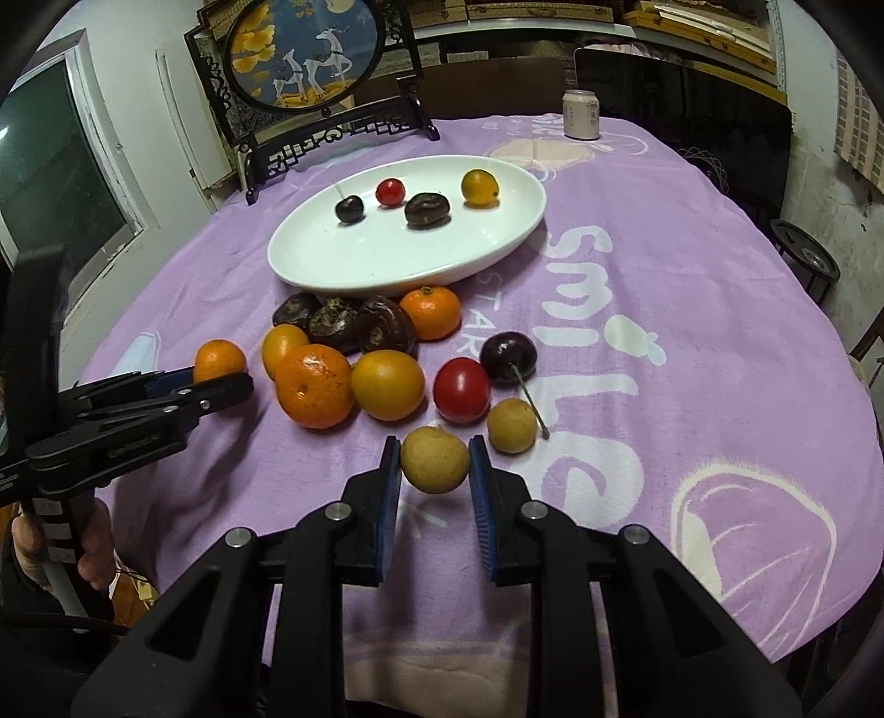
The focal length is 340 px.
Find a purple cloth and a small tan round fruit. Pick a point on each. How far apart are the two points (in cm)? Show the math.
Purple cloth: at (690, 310), depth ≈ 18.6 cm
Small tan round fruit: at (435, 459), depth ≈ 10.6 cm
Difference in the image plane ≈ 18.8 cm
Depth difference = 18.6 − 10.6 = 8.0 cm
Distance = √(difference in the image plane² + depth difference²) = √(18.8² + 8.0²) = 20.4 cm
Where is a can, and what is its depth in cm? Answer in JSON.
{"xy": [582, 115], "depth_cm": 42.0}
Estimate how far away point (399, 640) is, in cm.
10.2
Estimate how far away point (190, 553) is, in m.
0.131
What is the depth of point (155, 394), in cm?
15.8
